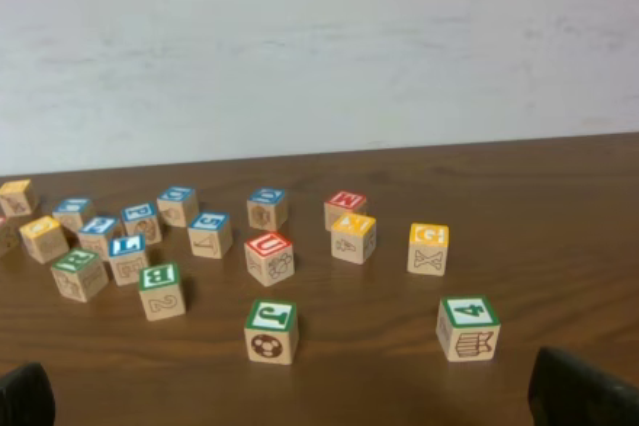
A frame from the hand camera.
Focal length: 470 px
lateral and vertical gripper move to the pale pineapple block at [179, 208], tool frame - left 4.1 inches / down 4.2 inches
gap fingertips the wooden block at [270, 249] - 11.4 inches
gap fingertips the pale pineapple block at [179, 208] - 15.5 inches
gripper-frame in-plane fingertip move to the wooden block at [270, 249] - left 0.4 inches / down 4.1 inches
